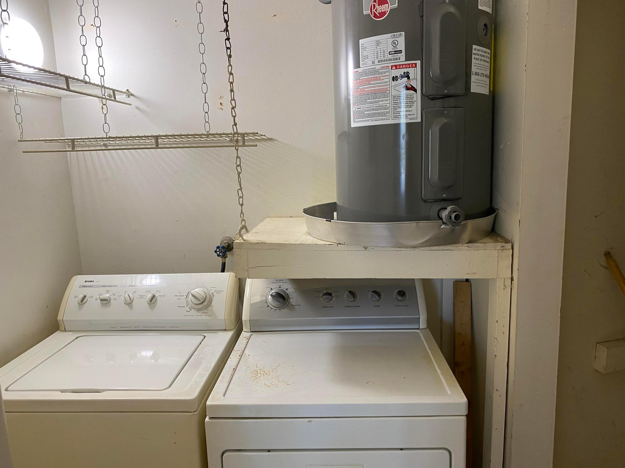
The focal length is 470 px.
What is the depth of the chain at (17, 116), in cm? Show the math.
Edges: (14, 88), (22, 139)
Physical size ≈ 18.2 cm
Size in pixels = sqrt((22 - 14)^2 + (139 - 88)^2) = 52 px
Distance = focal length * physical size / size in pixels = 470 * 18.2 / 52 = 164.5 cm
